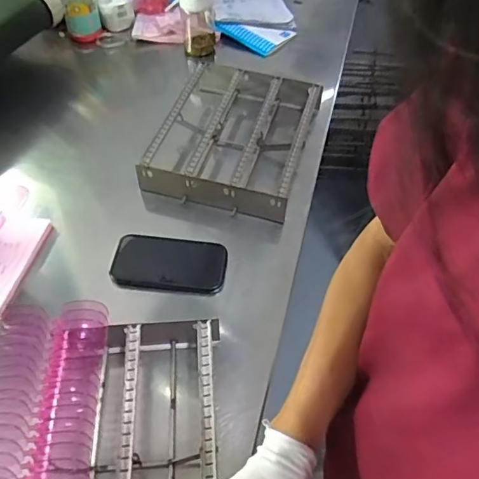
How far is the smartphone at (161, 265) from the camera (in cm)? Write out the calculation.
Edge pixels: (113, 258), (226, 270)
True span across the line of sight ~ 16.9 cm
Apparent span = sqrt((226 - 113)**2 + (270 - 258)**2) = 114 px
Focal length ~ 490 px
Depth = focal length * true span / apparent span = 490 * 16.9 / 114 = 72.6 cm
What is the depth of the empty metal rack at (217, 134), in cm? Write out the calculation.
Edge pixels: (135, 166), (287, 202)
True span across the line of sight ~ 27.8 cm
Apparent span = sqrt((287 - 135)**2 + (202 - 166)**2) = 156 px
Depth = focal length * true span / apparent span = 490 * 27.8 / 156 = 87.3 cm
